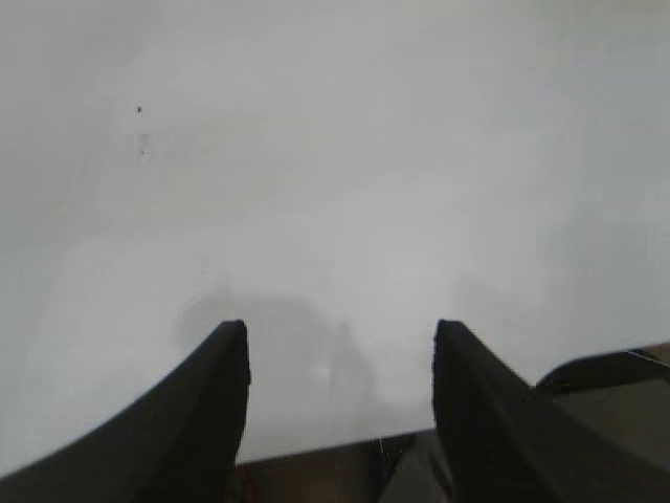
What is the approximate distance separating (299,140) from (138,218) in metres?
0.107

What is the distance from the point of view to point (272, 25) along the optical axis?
341 mm

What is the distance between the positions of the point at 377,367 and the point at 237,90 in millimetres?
187

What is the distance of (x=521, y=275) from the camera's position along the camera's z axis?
31.6cm

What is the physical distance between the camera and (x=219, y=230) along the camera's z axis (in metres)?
0.322

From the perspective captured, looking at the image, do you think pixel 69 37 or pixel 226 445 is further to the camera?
pixel 69 37

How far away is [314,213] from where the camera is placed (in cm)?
32.3

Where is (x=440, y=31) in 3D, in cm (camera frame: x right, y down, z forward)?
(6.2, -12.9, 34.0)

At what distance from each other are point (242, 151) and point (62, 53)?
0.130 metres

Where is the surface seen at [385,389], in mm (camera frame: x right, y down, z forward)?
(25, 86, 307)

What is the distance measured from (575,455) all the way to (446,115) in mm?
281

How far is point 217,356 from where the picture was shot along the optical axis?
100mm

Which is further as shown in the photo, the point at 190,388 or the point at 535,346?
the point at 535,346

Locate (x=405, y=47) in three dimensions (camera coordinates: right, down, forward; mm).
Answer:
(40, -118, 339)

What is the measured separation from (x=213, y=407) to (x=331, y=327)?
0.219 m

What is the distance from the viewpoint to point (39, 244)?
0.321 meters

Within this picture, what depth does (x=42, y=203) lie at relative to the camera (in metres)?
0.325

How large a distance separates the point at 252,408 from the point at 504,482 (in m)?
0.247

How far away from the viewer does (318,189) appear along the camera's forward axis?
325 mm

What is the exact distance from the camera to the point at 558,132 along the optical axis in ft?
1.081
